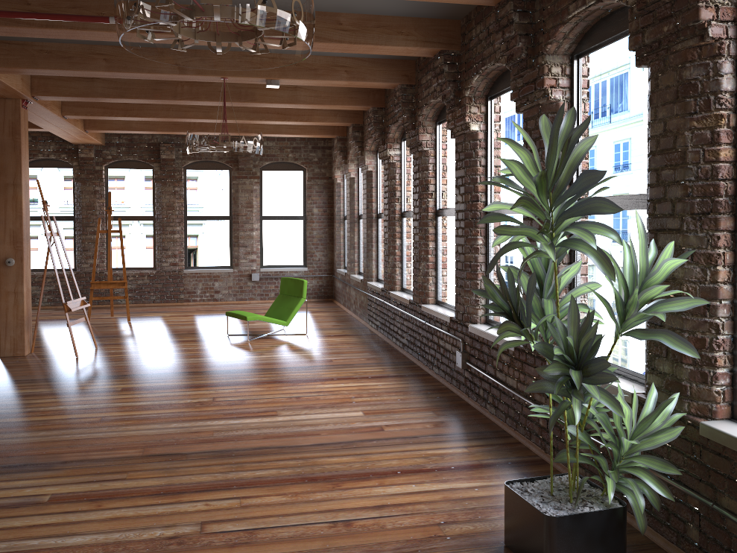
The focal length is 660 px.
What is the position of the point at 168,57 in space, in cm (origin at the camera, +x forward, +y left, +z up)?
(296, 91, 100)

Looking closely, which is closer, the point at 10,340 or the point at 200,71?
the point at 200,71

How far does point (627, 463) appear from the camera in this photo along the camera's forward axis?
307cm

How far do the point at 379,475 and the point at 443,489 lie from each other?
44cm

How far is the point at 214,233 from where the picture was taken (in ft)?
43.3

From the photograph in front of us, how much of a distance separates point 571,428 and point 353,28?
3.91 metres

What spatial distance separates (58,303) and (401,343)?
7.62 m

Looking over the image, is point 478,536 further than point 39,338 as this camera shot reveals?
No

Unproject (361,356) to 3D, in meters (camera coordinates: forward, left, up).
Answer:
(7.92, 0.09, -0.95)

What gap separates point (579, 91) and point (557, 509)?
2632mm

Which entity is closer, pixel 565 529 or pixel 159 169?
pixel 565 529

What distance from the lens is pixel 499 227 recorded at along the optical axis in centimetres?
274

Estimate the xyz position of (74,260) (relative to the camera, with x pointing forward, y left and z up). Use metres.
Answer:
(12.68, 5.67, 0.31)

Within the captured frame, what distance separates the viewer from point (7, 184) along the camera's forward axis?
7.79 metres

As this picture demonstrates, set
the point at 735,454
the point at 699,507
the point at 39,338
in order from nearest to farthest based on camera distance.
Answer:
the point at 735,454 → the point at 699,507 → the point at 39,338

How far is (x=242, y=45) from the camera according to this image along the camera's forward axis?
2.87 metres

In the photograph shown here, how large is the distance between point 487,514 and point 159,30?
9.60ft

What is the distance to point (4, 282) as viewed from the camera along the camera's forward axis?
7.87 m

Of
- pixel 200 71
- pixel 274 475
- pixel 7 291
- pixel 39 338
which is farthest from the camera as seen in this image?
pixel 39 338

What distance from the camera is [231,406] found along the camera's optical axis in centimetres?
579

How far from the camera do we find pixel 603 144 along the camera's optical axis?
405 centimetres

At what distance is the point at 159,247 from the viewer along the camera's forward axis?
12.9 meters

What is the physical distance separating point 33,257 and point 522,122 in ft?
34.8
